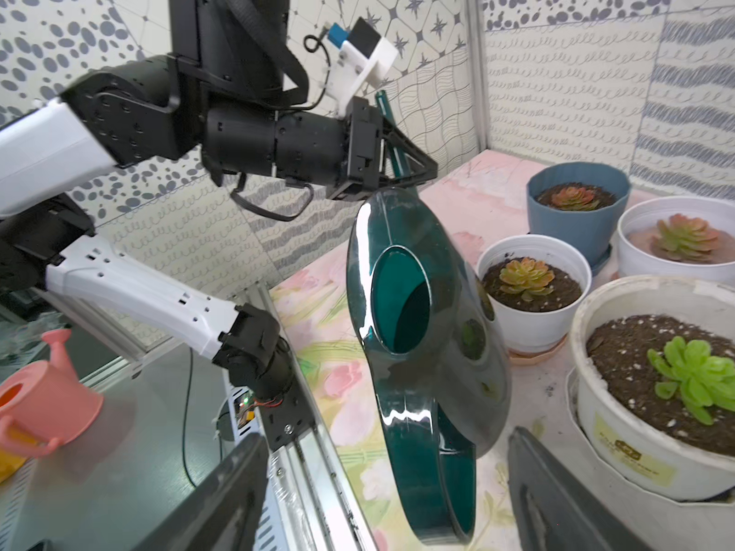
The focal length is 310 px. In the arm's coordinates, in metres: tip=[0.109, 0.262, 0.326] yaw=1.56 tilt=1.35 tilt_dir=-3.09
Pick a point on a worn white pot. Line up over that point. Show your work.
Worn white pot: at (670, 467)
Spot straight below the gripper: below the picture
Error right in the picture ≈ 0.174 m
Error up in the picture ≈ 0.056 m
Picture right, in the arm's axes = (cos(yaw), sin(yaw)) = (cos(1.56), sin(1.56)) = (0.011, 1.000)
Picture up, in the arm's axes = (-sin(yaw), cos(yaw)) = (-1.000, 0.011)
Move = error right × picture right + error up × picture up = 0.174 × (0.011, 1.000) + 0.056 × (-1.000, 0.011) = (-0.054, 0.175) m
Goal = tip + move = (0.109, 0.262) + (-0.054, 0.175) = (0.055, 0.437) m
Length of the move = √((-0.054)² + 0.175²) = 0.183 m
Already lined up (within 0.02 m)? 0.183 ≥ 0.02, so no
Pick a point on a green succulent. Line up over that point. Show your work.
Green succulent: at (707, 379)
Spot straight below the gripper: below the picture
Error right in the picture ≈ 0.218 m
Error up in the picture ≈ 0.100 m
Picture right, in the arm's axes = (cos(yaw), sin(yaw)) = (cos(1.56), sin(1.56)) = (0.011, 1.000)
Picture up, in the arm's axes = (-sin(yaw), cos(yaw)) = (-1.000, 0.011)
Move = error right × picture right + error up × picture up = 0.218 × (0.011, 1.000) + 0.100 × (-1.000, 0.011) = (-0.098, 0.219) m
Goal = tip + move = (0.109, 0.262) + (-0.098, 0.219) = (0.011, 0.481) m
Length of the move = √((-0.098)² + 0.219²) = 0.240 m
Already lined up (within 0.02 m)? 0.240 ≥ 0.02, so no
